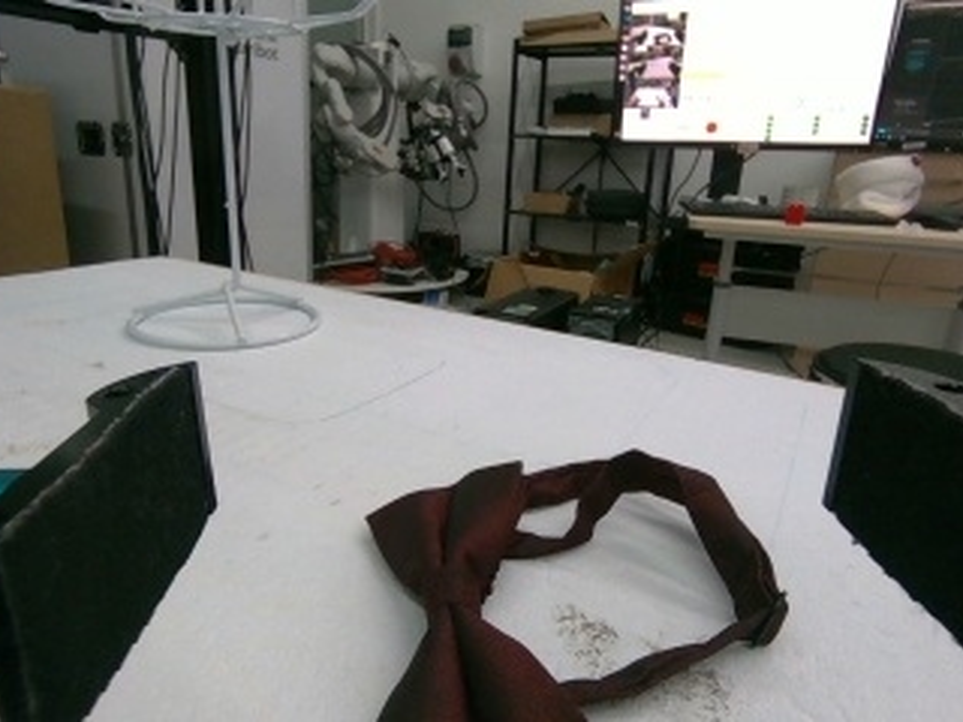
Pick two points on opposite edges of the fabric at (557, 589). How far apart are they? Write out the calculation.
Physical size: about 10.3 cm
Edge pixels: (423, 603), (771, 569)
Size in pixels = sqrt((771 - 423)^2 + (603 - 569)^2) = 350 px
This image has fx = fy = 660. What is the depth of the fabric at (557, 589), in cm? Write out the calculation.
Depth = focal length * physical size / size in pixels = 660 * 10.3 / 350 = 19.4 cm
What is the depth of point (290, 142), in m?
2.620
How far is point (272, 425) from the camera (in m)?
0.318
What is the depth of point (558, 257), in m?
3.166
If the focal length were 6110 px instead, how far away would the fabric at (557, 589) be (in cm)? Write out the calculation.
Depth = focal length * physical size / size in pixels = 6110 * 10.3 / 350 = 179.8 cm
